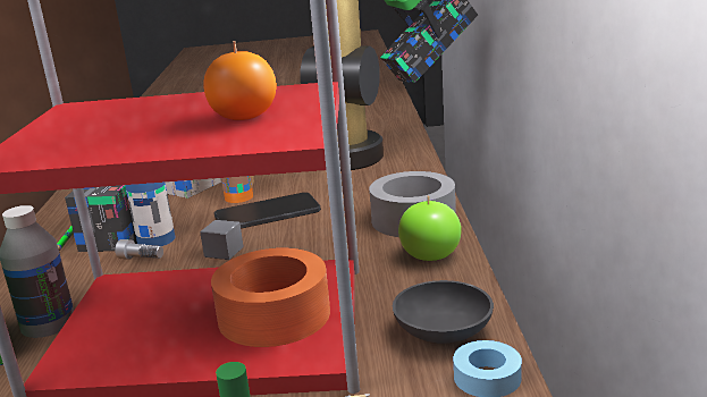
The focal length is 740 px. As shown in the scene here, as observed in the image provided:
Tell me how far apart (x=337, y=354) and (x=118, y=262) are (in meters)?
0.386

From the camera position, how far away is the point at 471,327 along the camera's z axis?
2.235 feet

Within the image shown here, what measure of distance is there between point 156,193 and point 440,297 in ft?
1.310

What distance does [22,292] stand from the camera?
0.753 meters

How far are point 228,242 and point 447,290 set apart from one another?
0.951 feet

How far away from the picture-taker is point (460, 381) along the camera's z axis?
64.0 cm

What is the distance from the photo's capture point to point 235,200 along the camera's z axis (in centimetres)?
108.5

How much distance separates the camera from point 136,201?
938mm

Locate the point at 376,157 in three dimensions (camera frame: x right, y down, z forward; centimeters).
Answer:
(3.6, -6.6, 118.9)

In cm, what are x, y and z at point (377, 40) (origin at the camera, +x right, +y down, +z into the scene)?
(7.0, -46.9, 221.0)

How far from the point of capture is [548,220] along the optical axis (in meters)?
1.338

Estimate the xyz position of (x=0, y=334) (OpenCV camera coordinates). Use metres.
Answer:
(-0.302, 0.116, 0.627)

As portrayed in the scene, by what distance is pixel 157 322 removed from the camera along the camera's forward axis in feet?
2.457

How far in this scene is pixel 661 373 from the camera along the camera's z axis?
35.57 inches

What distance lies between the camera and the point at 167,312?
2.516 ft
